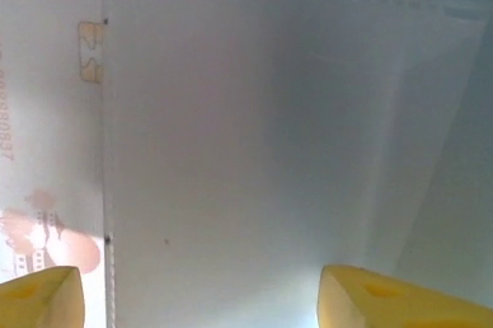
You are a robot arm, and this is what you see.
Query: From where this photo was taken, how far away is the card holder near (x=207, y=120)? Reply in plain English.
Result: Roughly 9.2 cm from the viewpoint.
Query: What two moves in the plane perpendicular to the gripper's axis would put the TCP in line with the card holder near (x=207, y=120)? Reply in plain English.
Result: It's 0.1 cm right and 2.9 cm up.
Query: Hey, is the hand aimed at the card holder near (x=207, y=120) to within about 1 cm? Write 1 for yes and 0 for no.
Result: 0
